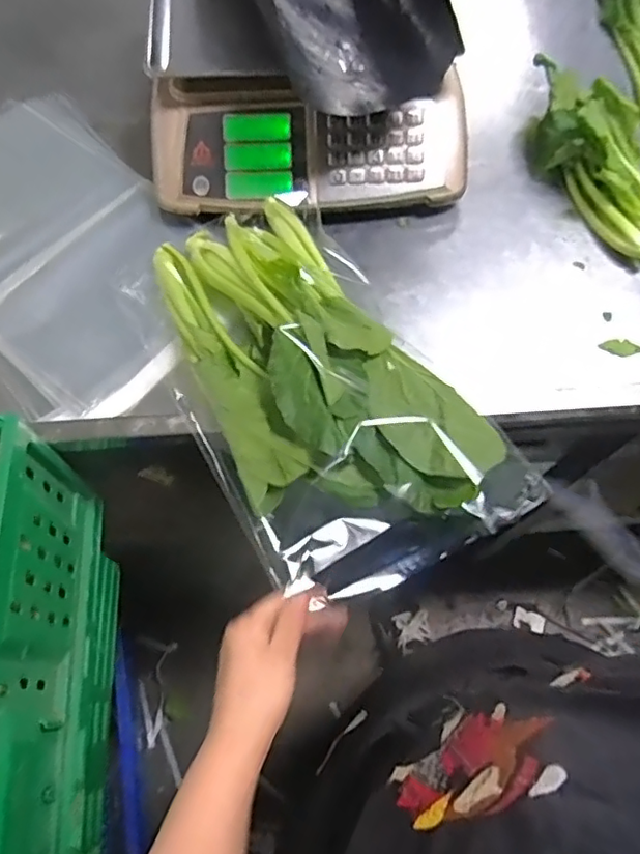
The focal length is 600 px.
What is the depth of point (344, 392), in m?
0.509
